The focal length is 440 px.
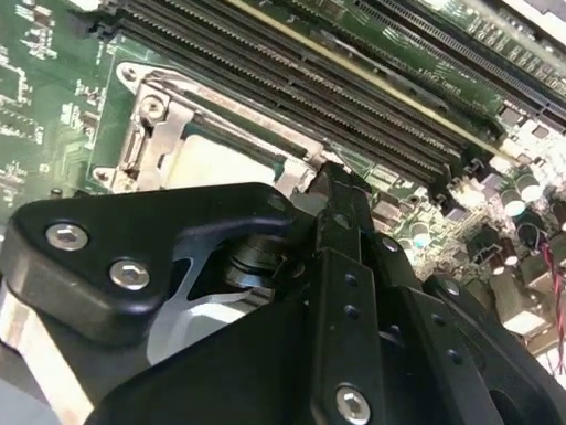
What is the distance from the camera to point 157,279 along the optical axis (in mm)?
73

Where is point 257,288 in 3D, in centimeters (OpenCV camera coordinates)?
(-0.6, 1.9, 11.0)

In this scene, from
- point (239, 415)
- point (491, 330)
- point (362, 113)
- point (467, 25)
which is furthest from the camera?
point (362, 113)

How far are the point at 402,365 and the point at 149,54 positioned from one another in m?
0.136

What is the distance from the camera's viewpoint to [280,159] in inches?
6.97

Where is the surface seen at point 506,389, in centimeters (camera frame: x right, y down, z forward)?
(4.8, 3.8, 9.0)

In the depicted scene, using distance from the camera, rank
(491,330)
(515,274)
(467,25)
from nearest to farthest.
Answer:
(491,330) < (467,25) < (515,274)

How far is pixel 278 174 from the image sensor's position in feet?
0.595

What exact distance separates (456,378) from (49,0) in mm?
168

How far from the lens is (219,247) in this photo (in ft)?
0.345

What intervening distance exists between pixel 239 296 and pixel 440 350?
4.9 cm

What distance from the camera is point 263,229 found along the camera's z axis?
0.103 meters

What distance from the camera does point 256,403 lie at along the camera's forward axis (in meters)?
0.064

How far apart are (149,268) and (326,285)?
33mm

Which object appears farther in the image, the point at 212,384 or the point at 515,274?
the point at 515,274

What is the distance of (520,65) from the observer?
14.4 centimetres

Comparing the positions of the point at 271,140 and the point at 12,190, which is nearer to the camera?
the point at 271,140

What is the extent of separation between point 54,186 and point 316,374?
18.8 cm

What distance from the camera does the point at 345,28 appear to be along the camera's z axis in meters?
0.144

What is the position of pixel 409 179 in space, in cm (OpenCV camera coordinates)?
(5.2, -1.4, 17.8)

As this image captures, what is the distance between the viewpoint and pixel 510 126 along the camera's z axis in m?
0.160

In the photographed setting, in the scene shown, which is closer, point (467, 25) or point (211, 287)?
point (211, 287)

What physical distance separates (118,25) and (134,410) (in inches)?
5.15
